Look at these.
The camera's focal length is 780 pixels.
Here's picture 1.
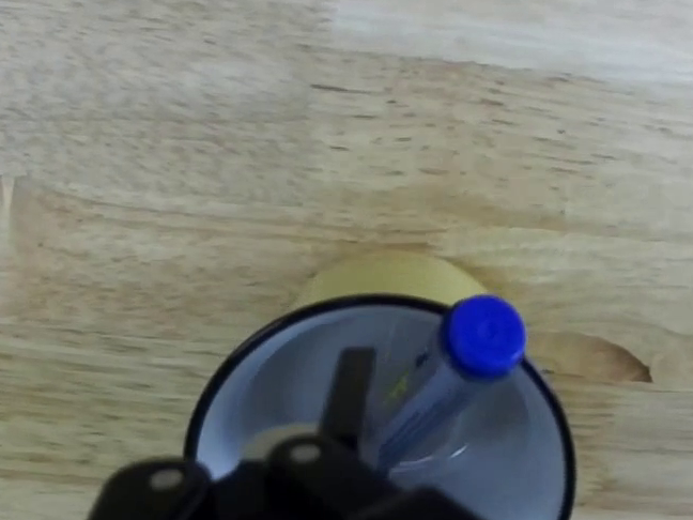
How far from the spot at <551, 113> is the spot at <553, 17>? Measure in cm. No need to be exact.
roughly 3 centimetres
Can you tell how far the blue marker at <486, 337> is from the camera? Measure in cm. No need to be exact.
roughly 16 centimetres
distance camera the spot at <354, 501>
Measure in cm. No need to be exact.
roughly 10 centimetres
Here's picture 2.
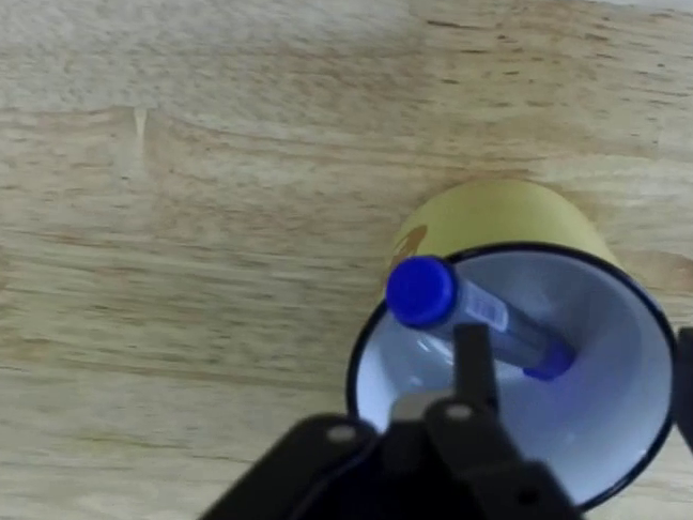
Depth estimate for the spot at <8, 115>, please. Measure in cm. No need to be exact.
roughly 30 centimetres
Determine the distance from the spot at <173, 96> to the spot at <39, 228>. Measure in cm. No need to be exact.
roughly 7 centimetres
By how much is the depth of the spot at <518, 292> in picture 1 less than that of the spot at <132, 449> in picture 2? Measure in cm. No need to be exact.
8 centimetres
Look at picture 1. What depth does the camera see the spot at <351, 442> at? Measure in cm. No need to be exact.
roughly 12 centimetres
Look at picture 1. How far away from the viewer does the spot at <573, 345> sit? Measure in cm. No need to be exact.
roughly 27 centimetres
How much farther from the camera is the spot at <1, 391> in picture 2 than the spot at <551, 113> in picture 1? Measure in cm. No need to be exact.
9 centimetres
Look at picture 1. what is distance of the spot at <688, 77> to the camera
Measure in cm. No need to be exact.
roughly 25 centimetres
